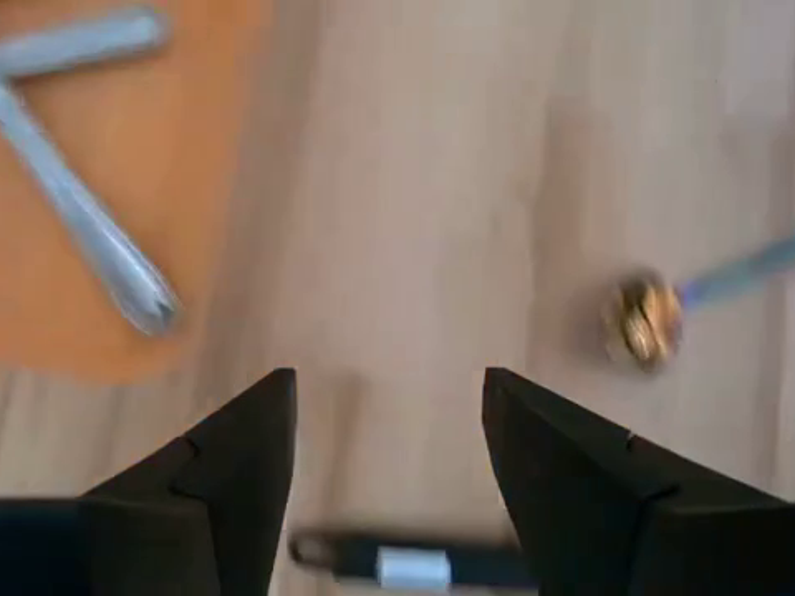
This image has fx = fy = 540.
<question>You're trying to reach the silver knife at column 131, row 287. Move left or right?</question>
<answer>left</answer>
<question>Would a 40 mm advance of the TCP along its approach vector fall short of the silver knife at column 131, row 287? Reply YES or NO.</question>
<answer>YES</answer>
